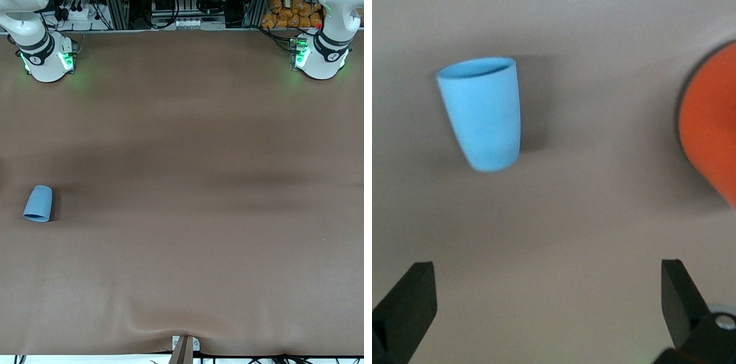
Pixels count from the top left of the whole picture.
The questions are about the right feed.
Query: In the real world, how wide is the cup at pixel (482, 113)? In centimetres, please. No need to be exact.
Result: My estimate is 7 centimetres.
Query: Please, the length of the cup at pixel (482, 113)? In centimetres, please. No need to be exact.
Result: around 12 centimetres
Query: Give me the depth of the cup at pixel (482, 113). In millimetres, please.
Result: Around 368 millimetres.
